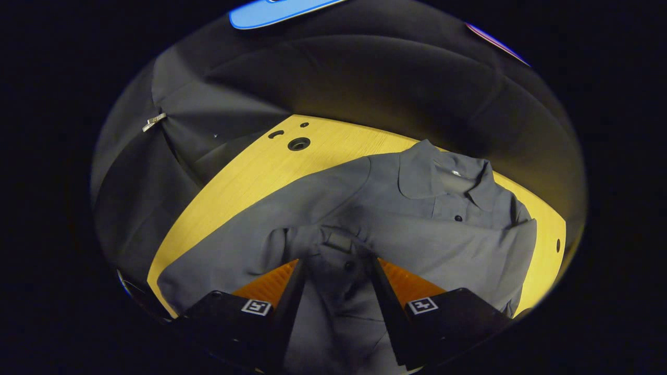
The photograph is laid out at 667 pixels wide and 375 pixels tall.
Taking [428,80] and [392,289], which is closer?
[392,289]

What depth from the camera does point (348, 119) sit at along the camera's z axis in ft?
1.25

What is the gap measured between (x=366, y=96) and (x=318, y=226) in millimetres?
283

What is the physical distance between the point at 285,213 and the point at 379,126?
30.0 centimetres

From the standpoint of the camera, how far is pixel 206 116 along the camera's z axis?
0.38 m

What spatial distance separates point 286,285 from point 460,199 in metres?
0.28

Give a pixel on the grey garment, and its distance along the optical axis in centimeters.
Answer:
(417, 219), 20.4 centimeters

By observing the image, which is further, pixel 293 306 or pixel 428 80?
pixel 428 80

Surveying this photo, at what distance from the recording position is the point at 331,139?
1.163 ft

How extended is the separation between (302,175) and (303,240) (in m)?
0.14

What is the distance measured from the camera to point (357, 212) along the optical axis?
0.706 ft

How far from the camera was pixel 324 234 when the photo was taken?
20.4 centimetres

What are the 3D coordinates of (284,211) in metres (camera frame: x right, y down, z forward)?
(-0.071, 0.032, 0.230)

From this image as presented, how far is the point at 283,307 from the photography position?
67 mm

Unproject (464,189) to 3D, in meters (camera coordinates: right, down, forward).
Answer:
(0.227, -0.004, 0.231)

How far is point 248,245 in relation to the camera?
7.99 inches

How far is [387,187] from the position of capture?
23.8 centimetres

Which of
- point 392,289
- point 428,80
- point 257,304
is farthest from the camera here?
point 428,80
